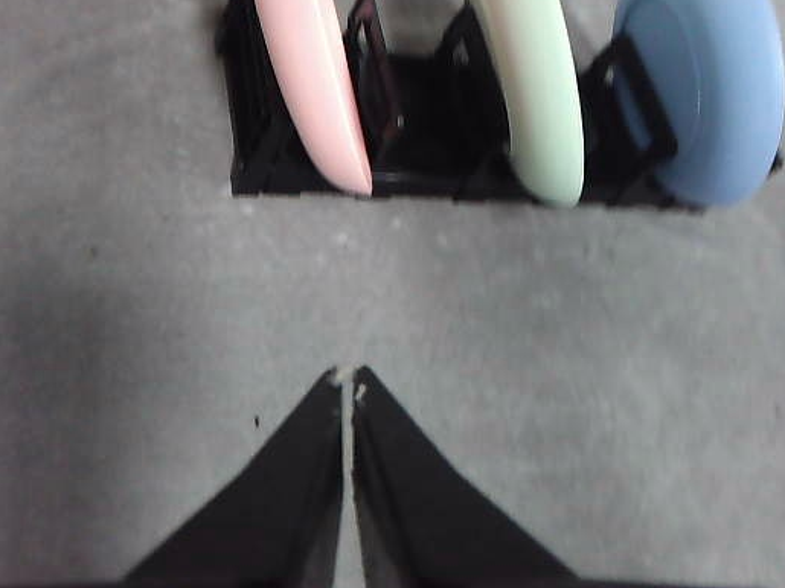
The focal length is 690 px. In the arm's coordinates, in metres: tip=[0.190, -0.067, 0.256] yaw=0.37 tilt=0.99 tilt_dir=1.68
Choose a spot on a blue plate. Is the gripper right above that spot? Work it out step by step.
Blue plate: pixel (697, 14)
Spot straight below the gripper: (158, 569)
Offset right in the image ≈ 0.251 m
Offset up in the image ≈ 0.288 m
Image right, in the arm's axes = (cos(yaw), sin(yaw)) = (cos(0.37), sin(0.37)) = (0.932, 0.362)
Image up, in the arm's axes = (-sin(yaw), cos(yaw)) = (-0.362, 0.932)
Move = offset right · image right + offset up · image up = 0.251 · (0.932, 0.362) + 0.288 · (-0.362, 0.932) = (0.130, 0.359) m
Target = tip + move = (0.190, -0.067) + (0.130, 0.359) = (0.320, 0.292) m
Length of the move = √(0.130² + 0.359²) = 0.382 m
Lined up (within 0.02 m)? 0.382 ≥ 0.02, so no
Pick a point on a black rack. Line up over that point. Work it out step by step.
Black rack: pixel (433, 118)
Spot straight below the gripper: (158, 569)
Offset right in the image ≈ 0.148 m
Offset up in the image ≈ 0.293 m
Image right, in the arm's axes = (cos(yaw), sin(yaw)) = (cos(0.37), sin(0.37)) = (0.932, 0.362)
Image up, in the arm's axes = (-sin(yaw), cos(yaw)) = (-0.362, 0.932)
Move = offset right · image right + offset up · image up = 0.148 · (0.932, 0.362) + 0.293 · (-0.362, 0.932) = (0.032, 0.327) m
Target = tip + move = (0.190, -0.067) + (0.032, 0.327) = (0.222, 0.260) m
Length of the move = √(0.032² + 0.327²) = 0.329 m
Already lined up (within 0.02 m)? 0.329 ≥ 0.02, so no
